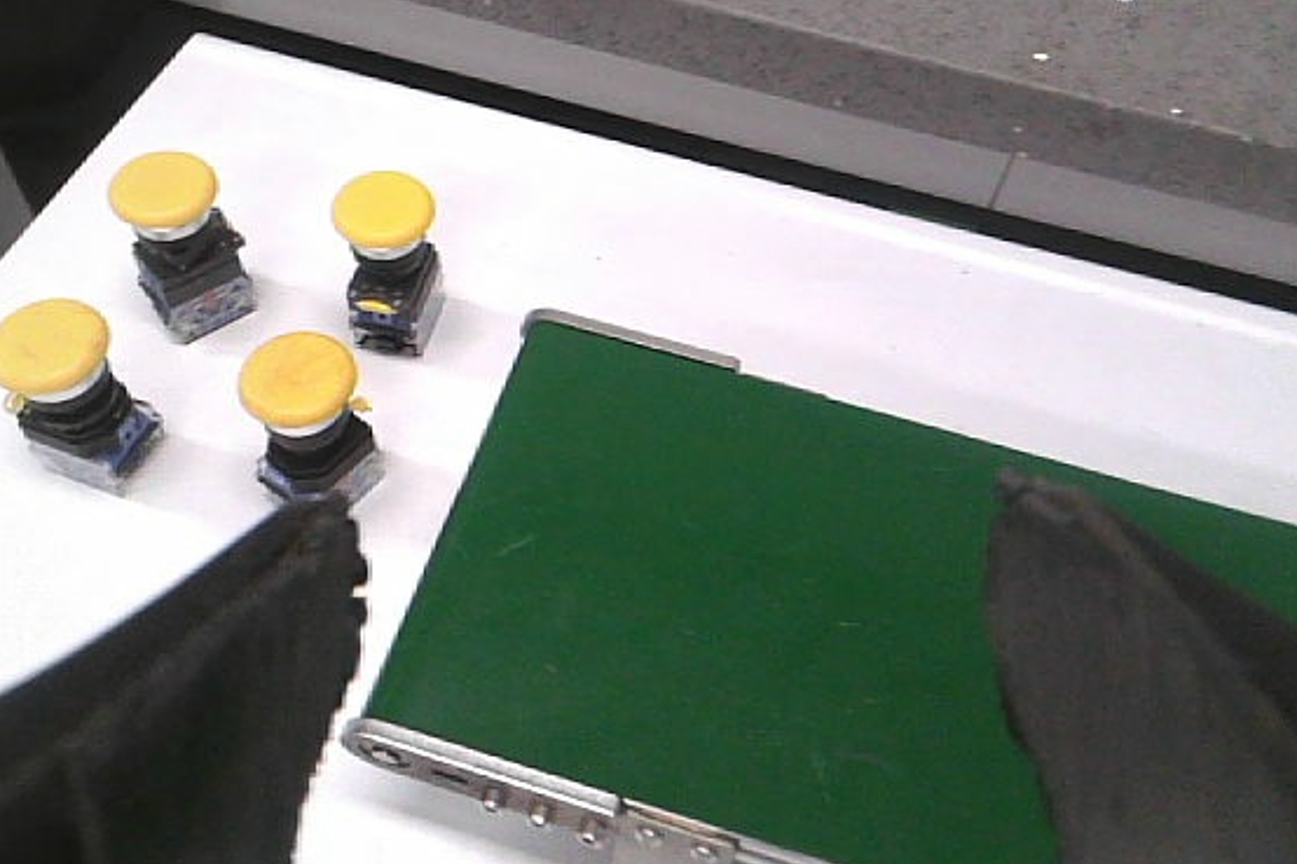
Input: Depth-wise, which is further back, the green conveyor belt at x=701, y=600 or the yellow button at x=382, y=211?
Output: The yellow button.
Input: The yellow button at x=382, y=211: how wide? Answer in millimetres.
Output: 37 mm.
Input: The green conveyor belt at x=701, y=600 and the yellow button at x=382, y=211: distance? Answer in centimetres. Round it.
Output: 19 cm.
